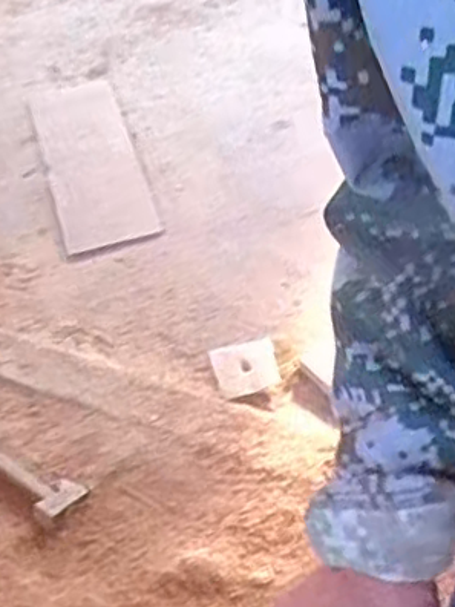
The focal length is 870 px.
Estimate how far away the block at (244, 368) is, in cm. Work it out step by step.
Endpoints: (214, 376), (277, 359)
Actual size ≈ 13.3 cm
Apparent size = sqrt((277 - 214)^2 + (376 - 359)^2) = 65 px
Depth = focal length * actual size / apparent size = 870 * 13.3 / 65 = 178.0 cm
